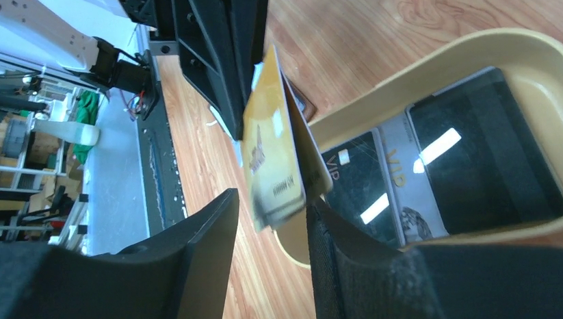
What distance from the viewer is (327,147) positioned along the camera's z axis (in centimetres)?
24.6

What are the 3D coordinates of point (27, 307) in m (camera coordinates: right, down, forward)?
(-0.027, 0.016, 0.031)

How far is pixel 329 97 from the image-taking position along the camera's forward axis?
10.59 inches

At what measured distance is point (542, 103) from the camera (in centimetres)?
15.3

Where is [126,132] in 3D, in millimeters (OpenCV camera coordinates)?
(-379, -66, 716)

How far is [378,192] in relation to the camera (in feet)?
0.673

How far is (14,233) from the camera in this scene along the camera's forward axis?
3787mm

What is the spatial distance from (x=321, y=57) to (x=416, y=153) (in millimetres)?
143

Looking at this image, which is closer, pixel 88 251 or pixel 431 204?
pixel 431 204

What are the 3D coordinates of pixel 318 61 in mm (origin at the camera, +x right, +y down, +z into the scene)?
(36, -95, 287)

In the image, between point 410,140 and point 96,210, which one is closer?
point 410,140

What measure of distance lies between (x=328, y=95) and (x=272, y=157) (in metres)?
0.172

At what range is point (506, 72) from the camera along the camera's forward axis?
16.8cm

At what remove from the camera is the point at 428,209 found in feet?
0.594

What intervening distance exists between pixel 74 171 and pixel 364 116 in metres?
4.018

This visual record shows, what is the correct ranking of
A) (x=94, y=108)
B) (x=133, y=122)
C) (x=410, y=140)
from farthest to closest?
(x=94, y=108)
(x=133, y=122)
(x=410, y=140)

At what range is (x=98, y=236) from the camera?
0.735 meters

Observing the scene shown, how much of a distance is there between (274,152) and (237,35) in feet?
0.263

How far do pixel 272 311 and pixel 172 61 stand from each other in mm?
506

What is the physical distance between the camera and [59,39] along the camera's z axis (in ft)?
1.514

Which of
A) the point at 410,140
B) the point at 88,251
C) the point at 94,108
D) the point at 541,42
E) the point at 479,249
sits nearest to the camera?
the point at 479,249

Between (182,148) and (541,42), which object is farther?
(182,148)

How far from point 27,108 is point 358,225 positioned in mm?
1650
